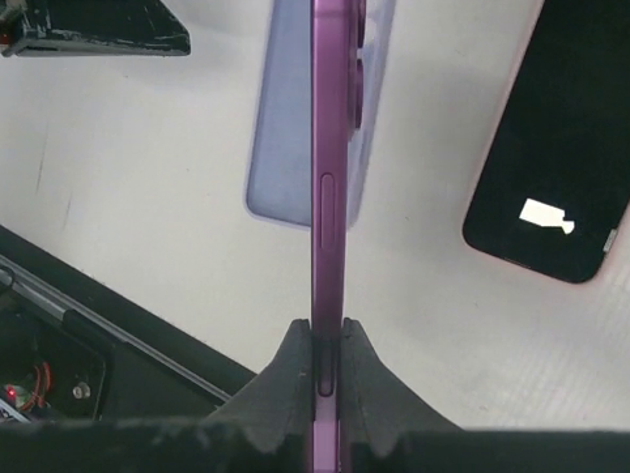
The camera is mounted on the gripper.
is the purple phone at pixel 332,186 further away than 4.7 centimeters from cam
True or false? True
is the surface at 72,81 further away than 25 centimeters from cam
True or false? True
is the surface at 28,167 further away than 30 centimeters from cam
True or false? True
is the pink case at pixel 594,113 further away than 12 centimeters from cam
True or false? True
